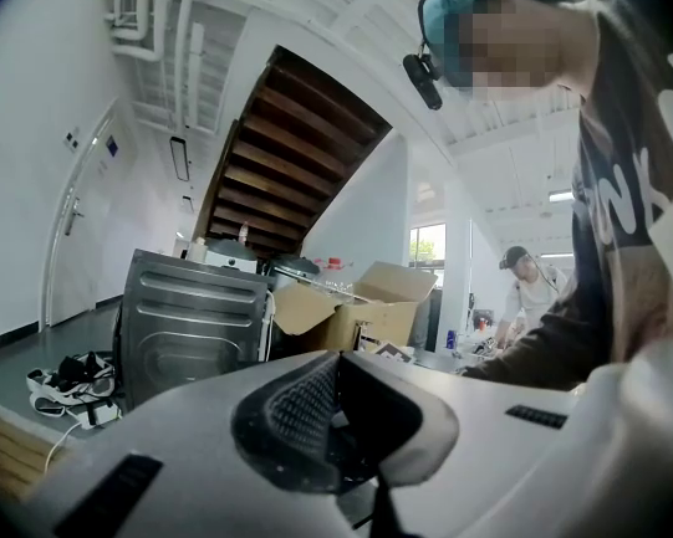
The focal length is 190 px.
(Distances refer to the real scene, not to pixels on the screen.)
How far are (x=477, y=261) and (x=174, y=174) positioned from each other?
854.1 cm

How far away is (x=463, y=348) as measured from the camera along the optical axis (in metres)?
1.451

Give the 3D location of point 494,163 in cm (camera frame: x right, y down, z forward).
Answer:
(200.6, -132.1, 175.6)

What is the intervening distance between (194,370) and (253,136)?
74.33 inches

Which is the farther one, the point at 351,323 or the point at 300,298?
the point at 300,298

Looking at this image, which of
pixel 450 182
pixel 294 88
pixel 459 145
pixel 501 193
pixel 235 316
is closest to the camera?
pixel 235 316

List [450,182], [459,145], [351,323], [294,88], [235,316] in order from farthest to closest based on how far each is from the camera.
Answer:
[450,182], [459,145], [294,88], [351,323], [235,316]

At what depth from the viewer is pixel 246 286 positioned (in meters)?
0.680

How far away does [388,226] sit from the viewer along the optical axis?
160.2cm

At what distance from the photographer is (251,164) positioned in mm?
1697

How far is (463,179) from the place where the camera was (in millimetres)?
1968

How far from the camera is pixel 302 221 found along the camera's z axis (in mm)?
2435

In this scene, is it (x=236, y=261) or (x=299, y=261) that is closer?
(x=236, y=261)

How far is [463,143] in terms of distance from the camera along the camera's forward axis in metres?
1.610

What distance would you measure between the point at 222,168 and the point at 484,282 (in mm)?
7274

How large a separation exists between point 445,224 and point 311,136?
178.1cm

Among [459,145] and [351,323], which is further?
[459,145]

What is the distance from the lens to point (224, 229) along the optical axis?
7.195 feet

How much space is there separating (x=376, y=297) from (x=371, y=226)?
77.6 centimetres

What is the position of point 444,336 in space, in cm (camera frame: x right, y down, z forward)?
(114.7, 72.2, 178.6)

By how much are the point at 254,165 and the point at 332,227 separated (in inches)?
45.27

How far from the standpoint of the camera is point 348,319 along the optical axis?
80.7 centimetres

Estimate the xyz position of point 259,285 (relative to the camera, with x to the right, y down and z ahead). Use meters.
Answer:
(-0.304, 0.065, 0.710)
